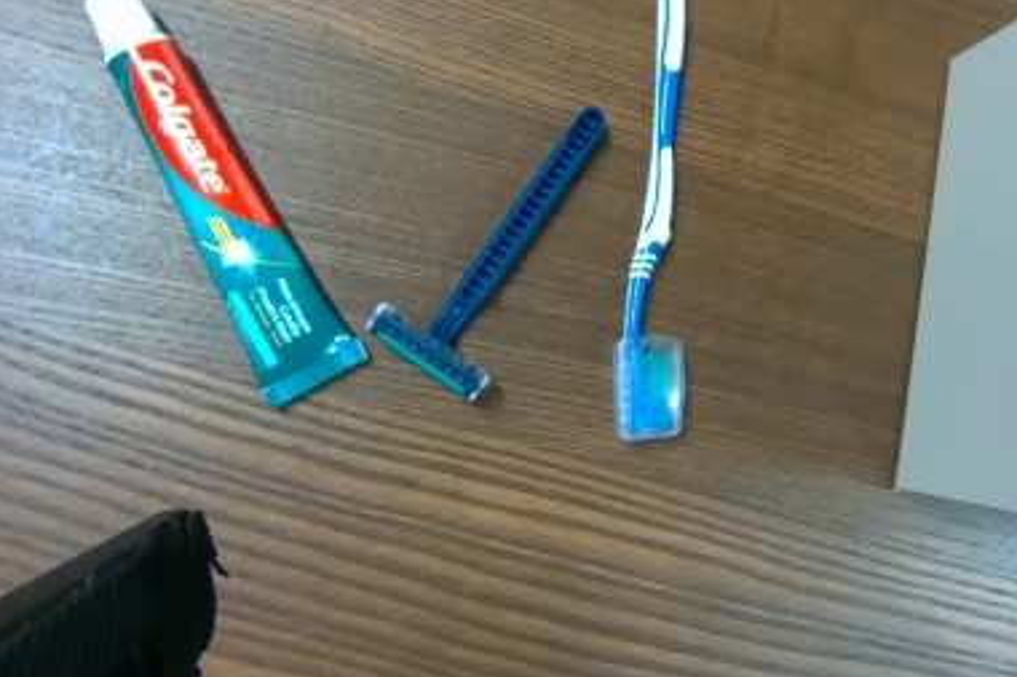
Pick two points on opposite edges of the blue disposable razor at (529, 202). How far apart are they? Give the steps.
Actual size ≈ 11.2 cm
Endpoints: (419, 368), (593, 108)
Size in pixels = √((593 − 419)² + (368 − 108)²) = 313 px
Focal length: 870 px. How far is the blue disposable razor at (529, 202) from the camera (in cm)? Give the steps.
Depth = focal length × actual size / size in pixels = 870 × 11.2 / 313 = 31.1 cm
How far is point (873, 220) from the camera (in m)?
0.35
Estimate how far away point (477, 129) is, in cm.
31.9
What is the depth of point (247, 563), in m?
0.28
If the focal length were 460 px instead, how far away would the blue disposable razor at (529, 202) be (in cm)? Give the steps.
Depth = focal length × actual size / size in pixels = 460 × 11.2 / 313 = 16.5 cm
